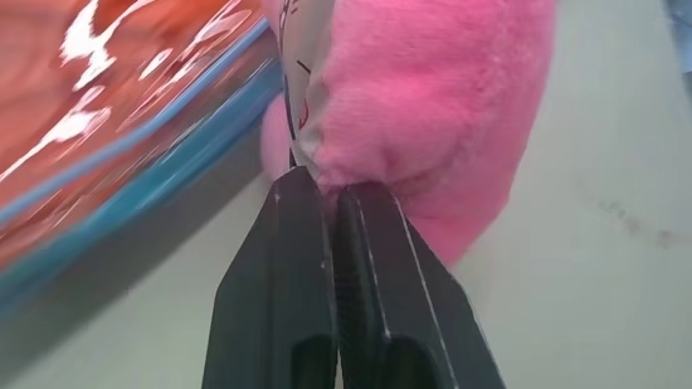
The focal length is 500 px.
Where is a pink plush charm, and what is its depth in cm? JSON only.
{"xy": [410, 6], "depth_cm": 7.4}
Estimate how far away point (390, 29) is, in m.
0.075
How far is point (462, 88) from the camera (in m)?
0.077
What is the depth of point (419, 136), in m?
0.077
